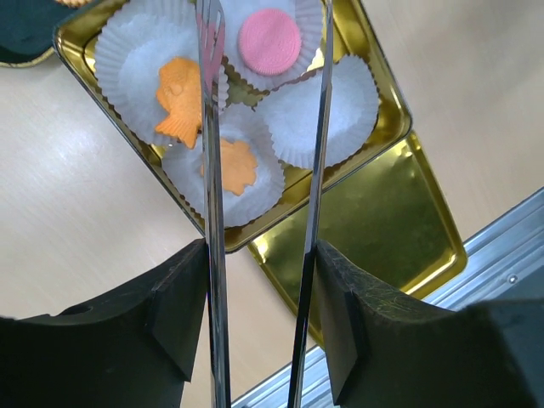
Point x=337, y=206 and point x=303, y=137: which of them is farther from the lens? Point x=337, y=206 is more distant.
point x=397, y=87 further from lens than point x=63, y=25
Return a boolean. true
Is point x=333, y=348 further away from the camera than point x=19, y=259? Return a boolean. false
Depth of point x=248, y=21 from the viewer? About 23.2 centimeters.
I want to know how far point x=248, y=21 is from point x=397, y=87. About 11.4 centimeters.
